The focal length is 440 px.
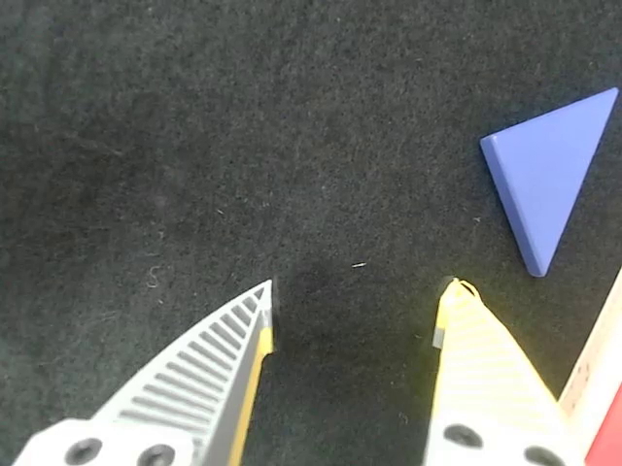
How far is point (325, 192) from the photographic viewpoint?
0.142 m

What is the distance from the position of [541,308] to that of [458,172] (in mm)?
53

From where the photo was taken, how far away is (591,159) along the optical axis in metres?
0.150

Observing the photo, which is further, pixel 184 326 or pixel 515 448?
pixel 184 326

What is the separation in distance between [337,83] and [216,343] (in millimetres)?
90

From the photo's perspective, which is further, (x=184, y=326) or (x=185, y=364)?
(x=184, y=326)

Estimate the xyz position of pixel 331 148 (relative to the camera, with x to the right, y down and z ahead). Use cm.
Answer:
(1.0, -2.6, 14.2)

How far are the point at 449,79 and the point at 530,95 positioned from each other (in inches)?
1.11

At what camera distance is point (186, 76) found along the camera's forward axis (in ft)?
0.455

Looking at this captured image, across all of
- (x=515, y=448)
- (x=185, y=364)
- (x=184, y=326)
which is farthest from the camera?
(x=184, y=326)

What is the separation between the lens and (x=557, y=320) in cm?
14.8

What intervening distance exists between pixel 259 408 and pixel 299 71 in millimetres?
108

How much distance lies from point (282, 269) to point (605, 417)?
11.9cm

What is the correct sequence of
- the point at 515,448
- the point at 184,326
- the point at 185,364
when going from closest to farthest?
the point at 515,448 < the point at 185,364 < the point at 184,326

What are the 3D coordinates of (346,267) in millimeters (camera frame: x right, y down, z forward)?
(15, 13, 142)

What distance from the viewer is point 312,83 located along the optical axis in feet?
0.466

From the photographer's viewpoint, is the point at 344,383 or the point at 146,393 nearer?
the point at 146,393

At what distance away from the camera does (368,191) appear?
14.3 cm

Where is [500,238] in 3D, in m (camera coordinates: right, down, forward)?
(0.066, 0.004, 0.147)

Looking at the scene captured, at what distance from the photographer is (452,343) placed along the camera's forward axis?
10.8cm

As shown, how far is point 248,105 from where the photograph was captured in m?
0.140

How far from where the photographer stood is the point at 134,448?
0.069m
